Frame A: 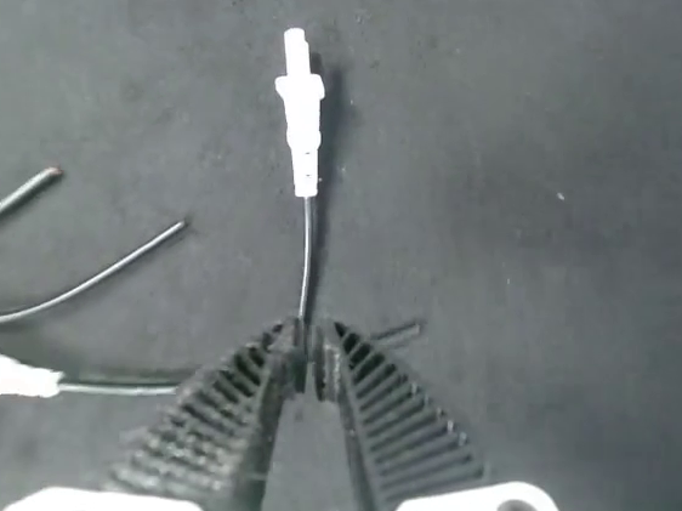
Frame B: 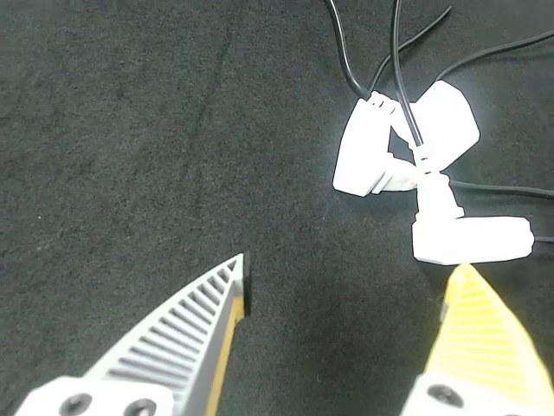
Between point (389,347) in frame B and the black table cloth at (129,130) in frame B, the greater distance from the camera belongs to the black table cloth at (129,130) in frame B.
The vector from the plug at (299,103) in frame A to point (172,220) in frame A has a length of six centimetres.
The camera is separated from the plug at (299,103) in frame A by nineteen centimetres.
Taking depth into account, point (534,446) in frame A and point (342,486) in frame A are seven centimetres apart.
